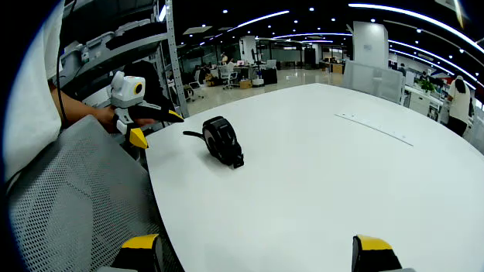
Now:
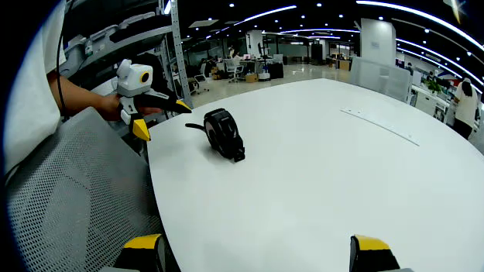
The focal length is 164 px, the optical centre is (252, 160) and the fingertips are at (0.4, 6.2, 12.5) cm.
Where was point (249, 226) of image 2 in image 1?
[250, 229]
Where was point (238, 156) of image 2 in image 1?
[237, 163]
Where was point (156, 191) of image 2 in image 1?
[158, 198]
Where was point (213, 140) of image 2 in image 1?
[212, 147]
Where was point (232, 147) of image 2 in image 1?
[231, 154]
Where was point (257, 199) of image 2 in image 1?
[257, 203]
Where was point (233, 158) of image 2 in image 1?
[232, 165]
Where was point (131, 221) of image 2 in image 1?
[134, 228]
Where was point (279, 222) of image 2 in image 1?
[279, 224]
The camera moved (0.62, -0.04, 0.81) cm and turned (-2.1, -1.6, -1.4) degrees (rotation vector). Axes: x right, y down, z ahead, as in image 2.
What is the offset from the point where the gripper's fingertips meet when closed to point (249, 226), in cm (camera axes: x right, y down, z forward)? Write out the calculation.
Same point in image 1: (250, 229)
Lens distortion: small
Without the rotation = (250, 229) rotated by (2.1, 1.6, 1.4) degrees = (253, 222)
Shift in x = 253 - 249 = 4 px, too small to triangulate
Depth ≈ 19.8 cm
Right of the camera ≈ -0.4 cm
Down from the camera ≈ 8.4 cm
From the fingertips = (right, down, depth) - fingertips = (-0.4, 8.4, 19.8) - (0.4, 6.2, 12.5) = (-0.8, 2.2, 7.3) cm
Between the fingers? no
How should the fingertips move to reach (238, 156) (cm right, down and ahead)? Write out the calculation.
Same point in image 1: (237, 163)
Lens distortion: small
Without the rotation = (237, 163) rotated by (2.1, 1.6, 1.4) degrees = (242, 157)
Shift in x = 242 - 238 = 4 px, too small to triangulate
Depth ≈ 30.8 cm
Right of the camera = (x - centre x) × depth / focal length = (238 - 252) × 30.8 / 164 = -2.6 cm
Down from the camera = (y - centre y) × depth / focal length = (156 - 160) × 30.8 / 164 = -0.8 cm
From the fingertips = (right, down, depth) - fingertips = (-2.6, -0.8, 30.8) - (0.4, 6.2, 12.5) = (-3.0, -7.0, 18.3) cm
Between the fingers? no
